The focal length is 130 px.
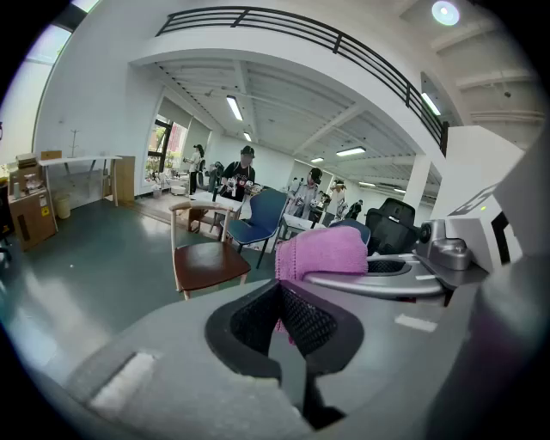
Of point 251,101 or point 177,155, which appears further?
point 177,155

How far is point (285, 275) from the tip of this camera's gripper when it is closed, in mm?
9

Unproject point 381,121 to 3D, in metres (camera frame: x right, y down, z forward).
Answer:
(1.872, -1.757, 1.627)

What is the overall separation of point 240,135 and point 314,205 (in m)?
4.81

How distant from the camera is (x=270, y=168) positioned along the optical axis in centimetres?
519.7

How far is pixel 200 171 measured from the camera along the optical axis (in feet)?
11.32

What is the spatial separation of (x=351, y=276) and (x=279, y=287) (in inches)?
2.27

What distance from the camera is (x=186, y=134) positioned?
342.1 cm

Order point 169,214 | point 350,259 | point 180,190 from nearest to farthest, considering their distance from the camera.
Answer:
point 350,259
point 169,214
point 180,190

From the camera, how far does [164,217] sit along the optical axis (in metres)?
1.72

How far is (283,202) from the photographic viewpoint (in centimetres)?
121.2

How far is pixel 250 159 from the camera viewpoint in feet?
5.55

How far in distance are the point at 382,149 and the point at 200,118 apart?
568.4 cm

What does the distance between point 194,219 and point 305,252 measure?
1871 mm

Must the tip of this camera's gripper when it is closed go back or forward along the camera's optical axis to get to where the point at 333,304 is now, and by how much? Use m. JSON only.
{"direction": "back", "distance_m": 0.048}

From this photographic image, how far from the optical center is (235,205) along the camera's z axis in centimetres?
159.7

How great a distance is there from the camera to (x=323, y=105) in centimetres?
191.6

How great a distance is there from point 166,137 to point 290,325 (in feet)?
15.46

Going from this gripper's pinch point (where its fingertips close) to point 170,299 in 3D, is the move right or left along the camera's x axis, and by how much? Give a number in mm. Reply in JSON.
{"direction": "left", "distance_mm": 760}

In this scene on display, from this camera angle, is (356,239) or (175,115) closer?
(356,239)

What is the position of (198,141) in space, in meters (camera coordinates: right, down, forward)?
(-3.057, -3.049, 4.201)

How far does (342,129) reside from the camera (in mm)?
2440

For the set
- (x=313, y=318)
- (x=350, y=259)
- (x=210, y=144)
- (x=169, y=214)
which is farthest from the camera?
(x=210, y=144)

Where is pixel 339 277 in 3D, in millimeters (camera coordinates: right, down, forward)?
(48, 45, 90)

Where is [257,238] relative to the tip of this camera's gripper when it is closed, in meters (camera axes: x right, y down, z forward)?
(-0.177, 0.115, 0.991)

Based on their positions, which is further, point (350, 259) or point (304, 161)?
point (304, 161)

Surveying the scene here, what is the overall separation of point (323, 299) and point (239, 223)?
4.092ft
